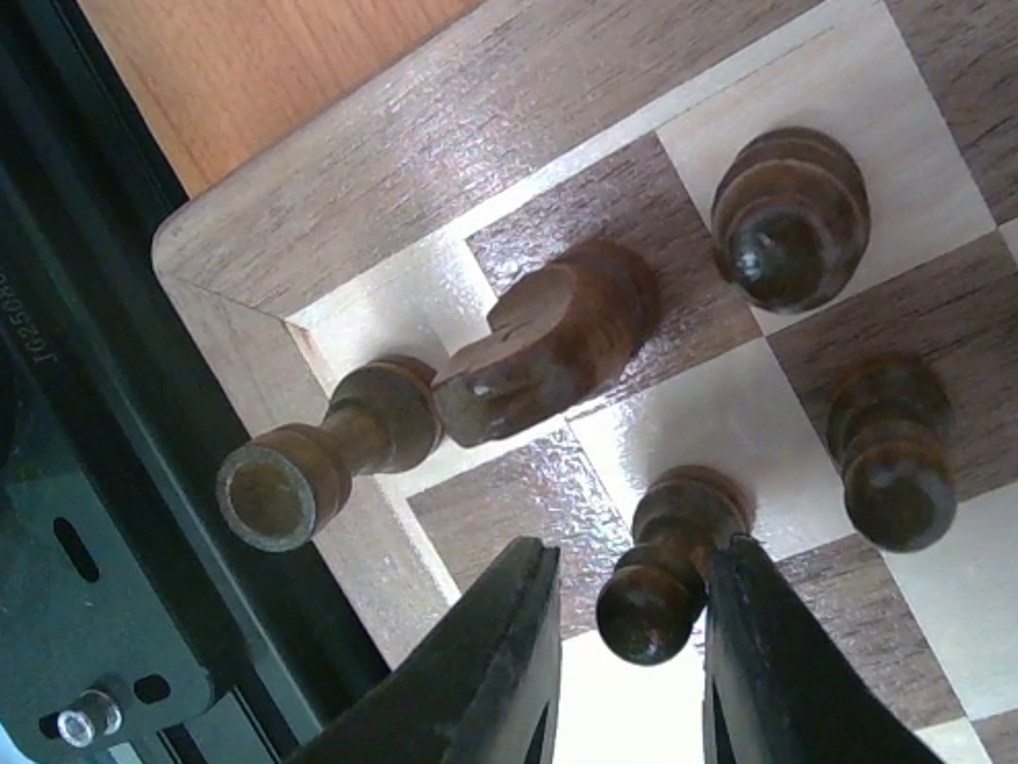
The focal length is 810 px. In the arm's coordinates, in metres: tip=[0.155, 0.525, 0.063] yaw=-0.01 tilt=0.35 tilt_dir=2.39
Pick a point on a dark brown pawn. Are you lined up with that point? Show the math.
Dark brown pawn: pixel (792, 200)
Spot straight below the gripper: (640, 583)
Error right in the picture ~ 0.018 m
Error up in the picture ~ 0.047 m
Picture right, in the arm's axes = (cos(yaw), sin(yaw)) = (cos(-0.01), sin(-0.01)) = (1.000, -0.010)
Picture up, in the arm's axes = (-sin(yaw), cos(yaw)) = (0.010, 1.000)
Move = error right * picture right + error up * picture up = 0.018 * (1.000, -0.010) + 0.047 * (0.010, 1.000) = (0.018, 0.047) m
Target = tip + move = (0.155, 0.525) + (0.018, 0.047) = (0.173, 0.572) m
Distance to move = sqrt(0.018**2 + 0.047**2) = 0.050 m
Lined up (within 0.02 m)? 0.050 >= 0.02, so no
